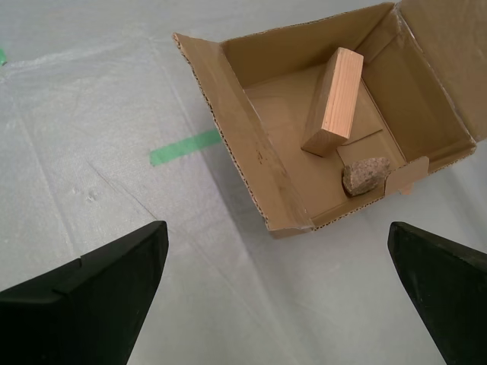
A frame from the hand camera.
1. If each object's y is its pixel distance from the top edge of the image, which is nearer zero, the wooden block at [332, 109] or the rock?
the wooden block
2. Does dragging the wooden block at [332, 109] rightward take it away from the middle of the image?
yes
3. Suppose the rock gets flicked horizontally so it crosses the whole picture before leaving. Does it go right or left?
left
